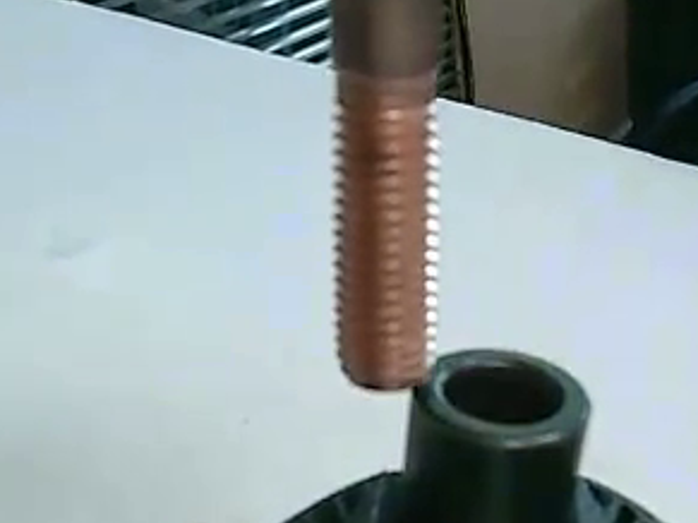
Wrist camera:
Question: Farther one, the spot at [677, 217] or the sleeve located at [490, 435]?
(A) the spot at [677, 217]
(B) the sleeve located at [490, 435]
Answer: (A)

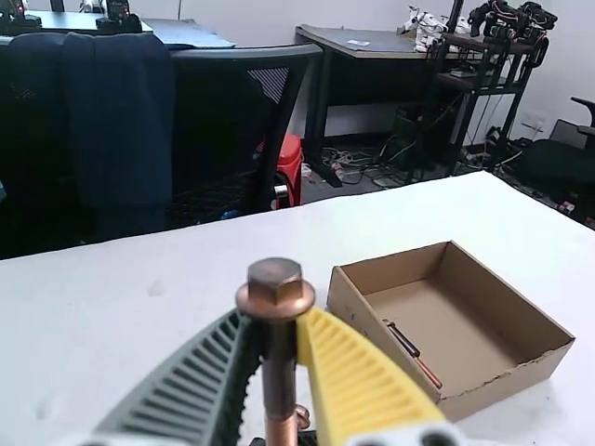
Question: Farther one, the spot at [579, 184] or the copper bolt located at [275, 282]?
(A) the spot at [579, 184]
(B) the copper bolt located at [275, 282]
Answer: (A)

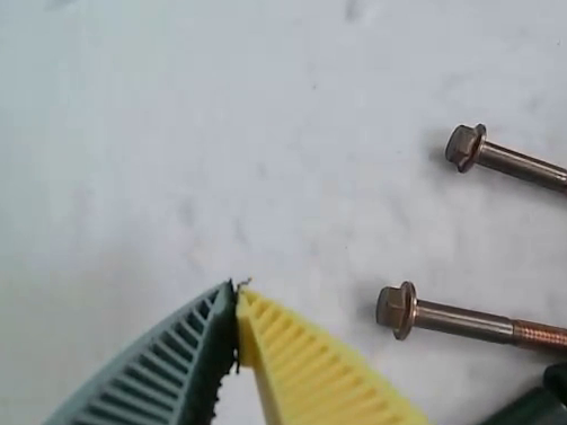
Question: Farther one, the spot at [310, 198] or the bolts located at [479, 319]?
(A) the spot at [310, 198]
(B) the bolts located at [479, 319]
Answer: (A)

